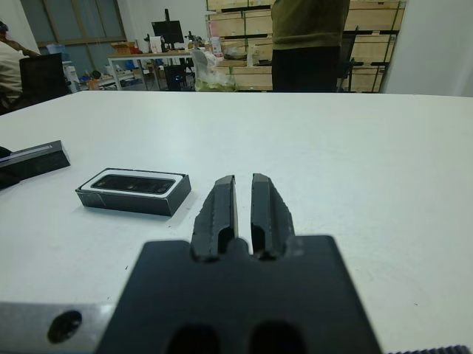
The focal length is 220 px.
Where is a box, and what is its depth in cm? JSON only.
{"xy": [112, 199], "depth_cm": 22.7}
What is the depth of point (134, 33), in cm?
401.7
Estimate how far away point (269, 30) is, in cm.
248.2
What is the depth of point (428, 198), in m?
0.231
